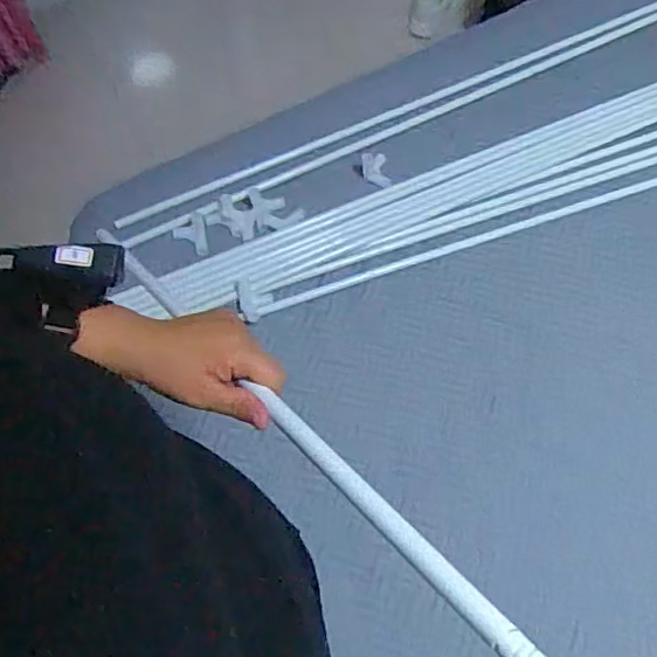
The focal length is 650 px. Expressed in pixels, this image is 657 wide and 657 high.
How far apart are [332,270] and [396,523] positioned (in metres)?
0.735

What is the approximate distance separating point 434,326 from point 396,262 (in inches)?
4.92

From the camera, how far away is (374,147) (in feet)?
3.766

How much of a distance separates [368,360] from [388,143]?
0.405 meters

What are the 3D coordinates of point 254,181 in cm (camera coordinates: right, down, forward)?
(-13.1, -25.8, 114.5)

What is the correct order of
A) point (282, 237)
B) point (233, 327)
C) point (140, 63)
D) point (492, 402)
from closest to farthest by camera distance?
point (233, 327) → point (492, 402) → point (282, 237) → point (140, 63)

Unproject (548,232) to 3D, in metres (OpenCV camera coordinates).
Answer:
(0.366, -0.160, 1.080)

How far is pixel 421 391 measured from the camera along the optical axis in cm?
98.8

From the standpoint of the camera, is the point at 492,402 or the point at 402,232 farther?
the point at 402,232

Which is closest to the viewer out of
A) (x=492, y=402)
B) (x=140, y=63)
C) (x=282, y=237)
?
(x=492, y=402)

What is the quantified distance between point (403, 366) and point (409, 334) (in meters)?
0.053

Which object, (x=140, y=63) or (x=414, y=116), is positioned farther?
(x=140, y=63)

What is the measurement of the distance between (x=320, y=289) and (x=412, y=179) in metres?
0.258

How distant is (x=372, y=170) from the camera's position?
3.719ft

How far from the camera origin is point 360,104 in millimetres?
1198

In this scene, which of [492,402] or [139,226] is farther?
[139,226]

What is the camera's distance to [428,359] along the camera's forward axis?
100.7 centimetres

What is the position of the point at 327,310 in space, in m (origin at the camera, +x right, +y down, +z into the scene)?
(-0.001, -0.029, 1.038)

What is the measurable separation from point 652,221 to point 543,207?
0.180 metres

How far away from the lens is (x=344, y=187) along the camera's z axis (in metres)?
1.137

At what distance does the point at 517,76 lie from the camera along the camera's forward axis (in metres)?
1.220

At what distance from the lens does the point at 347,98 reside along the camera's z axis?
4.003 ft

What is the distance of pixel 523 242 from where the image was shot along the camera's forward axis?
107.1 centimetres
